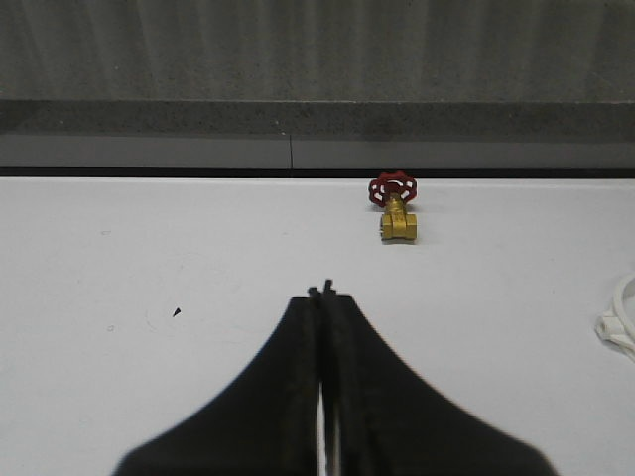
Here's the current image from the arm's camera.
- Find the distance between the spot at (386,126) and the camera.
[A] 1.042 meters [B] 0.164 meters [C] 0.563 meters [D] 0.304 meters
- [C] 0.563 meters
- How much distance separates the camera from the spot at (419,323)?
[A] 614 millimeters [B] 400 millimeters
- [B] 400 millimeters
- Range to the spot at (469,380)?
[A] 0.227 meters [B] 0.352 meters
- [B] 0.352 meters
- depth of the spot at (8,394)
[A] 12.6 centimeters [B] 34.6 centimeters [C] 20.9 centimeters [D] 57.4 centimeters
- [B] 34.6 centimeters
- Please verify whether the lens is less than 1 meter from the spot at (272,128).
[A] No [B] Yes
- [B] Yes
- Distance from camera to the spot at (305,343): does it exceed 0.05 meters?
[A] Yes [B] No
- [A] Yes
